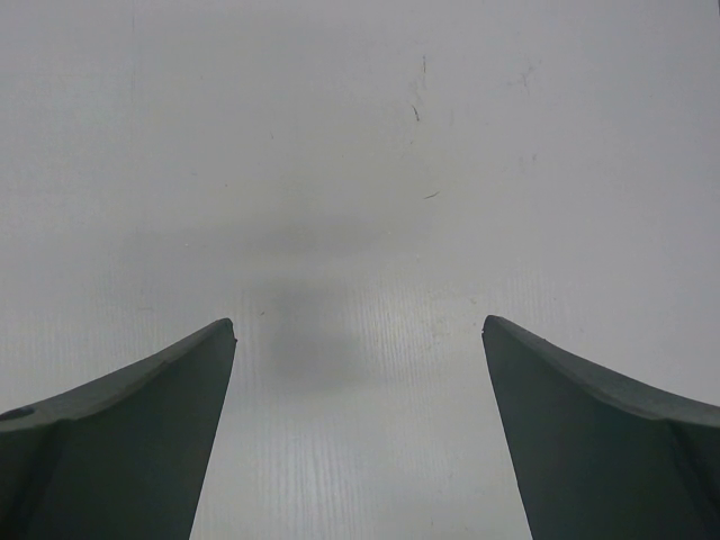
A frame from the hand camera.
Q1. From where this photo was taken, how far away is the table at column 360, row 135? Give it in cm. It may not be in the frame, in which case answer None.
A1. 34.7

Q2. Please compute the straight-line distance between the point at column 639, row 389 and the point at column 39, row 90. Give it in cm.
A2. 40.5

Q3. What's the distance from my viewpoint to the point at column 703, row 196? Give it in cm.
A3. 38.6

